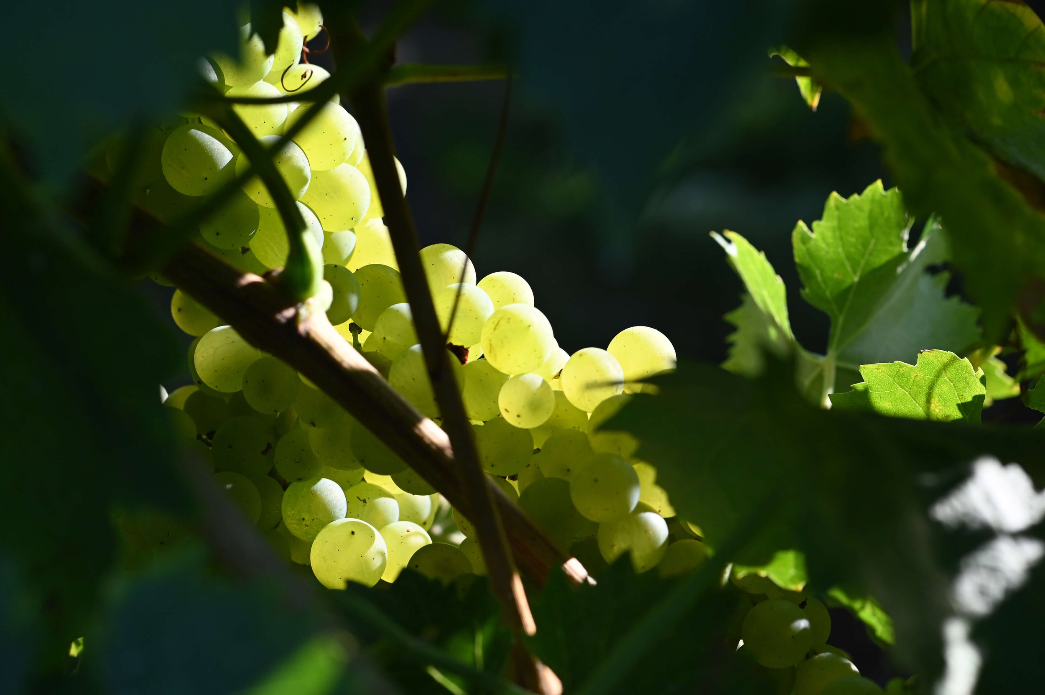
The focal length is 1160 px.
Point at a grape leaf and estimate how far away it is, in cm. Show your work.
Position in the image: (920, 389)
Edge pixels: (831, 394), (985, 387)
Size in pixels = sqrt((985 - 831)**2 + (394 - 387)**2) = 154 px
True size ~ 3.0 cm
Depth = focal length * true size / size in pixels = 1160 * 3.0 / 154 = 22.6 cm
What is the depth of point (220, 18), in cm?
13.5
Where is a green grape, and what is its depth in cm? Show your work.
Position in the image: (349, 554)
Edge pixels: (310, 558), (387, 549)
Size in pixels = sqrt((387 - 310)**2 + (558 - 549)**2) = 78 px
True size ~ 1.4 cm
Depth = focal length * true size / size in pixels = 1160 * 1.4 / 78 = 20.8 cm
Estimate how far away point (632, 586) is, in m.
0.175
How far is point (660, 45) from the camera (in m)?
0.139
